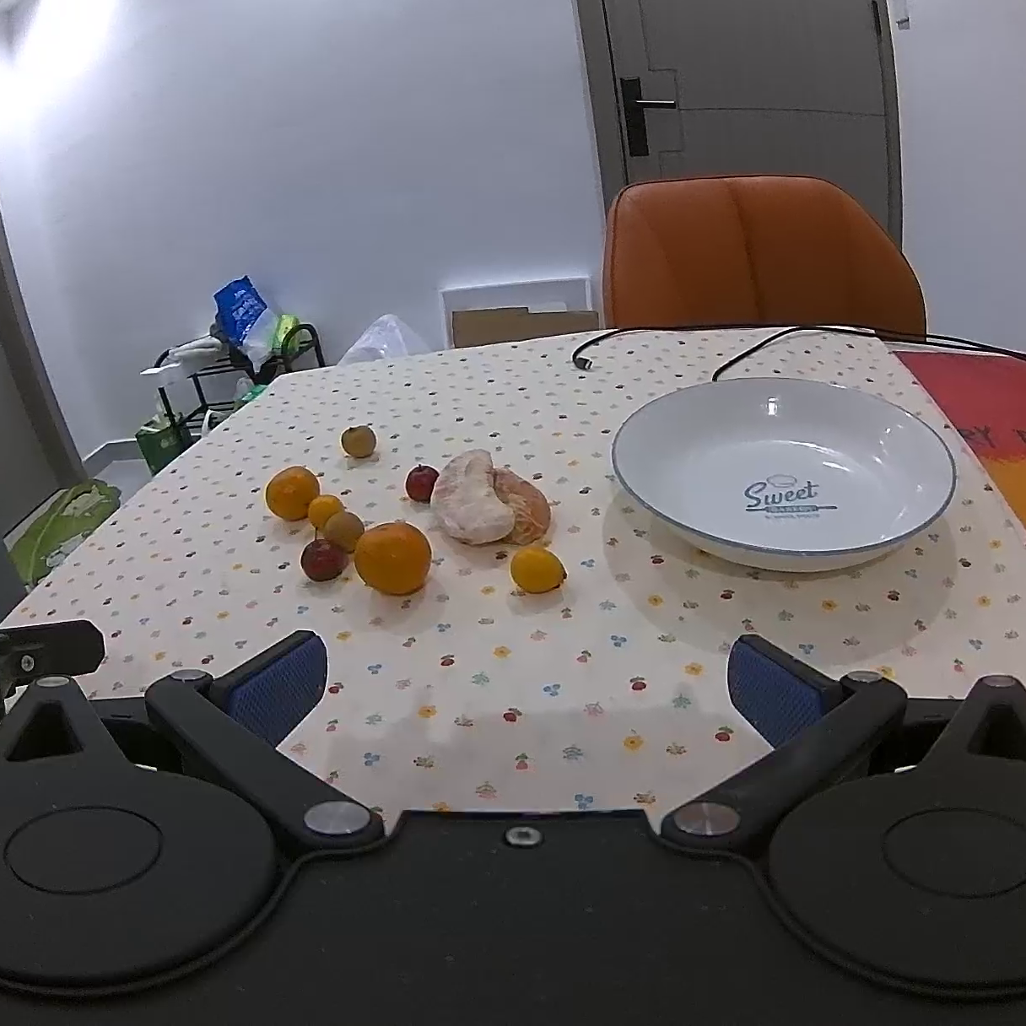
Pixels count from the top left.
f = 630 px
Operator: For my lab report, what is the width of the large orange at pixel (390,552)? A rough figure will do. Tell me briefly.
Robot: For the large orange at pixel (390,552), the width is 0.04 metres.
